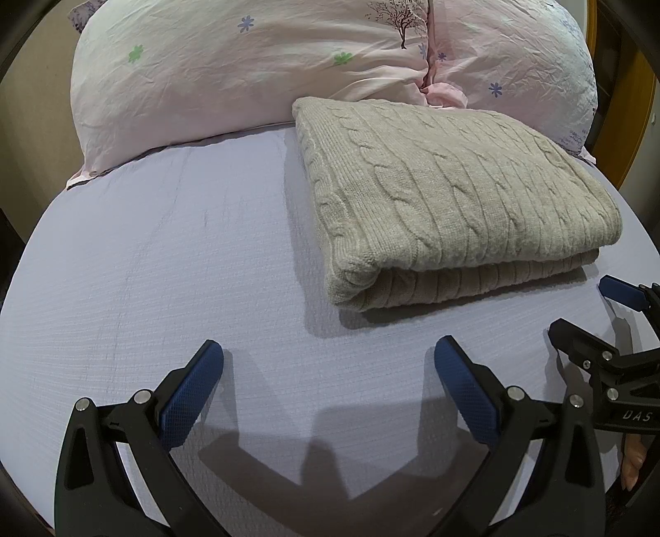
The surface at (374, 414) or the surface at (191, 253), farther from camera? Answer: surface at (191, 253)
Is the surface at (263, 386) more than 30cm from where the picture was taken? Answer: nope
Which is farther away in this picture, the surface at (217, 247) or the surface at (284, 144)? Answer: surface at (284, 144)
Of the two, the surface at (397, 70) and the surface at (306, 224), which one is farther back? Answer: surface at (397, 70)
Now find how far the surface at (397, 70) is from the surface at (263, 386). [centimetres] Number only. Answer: 36.9
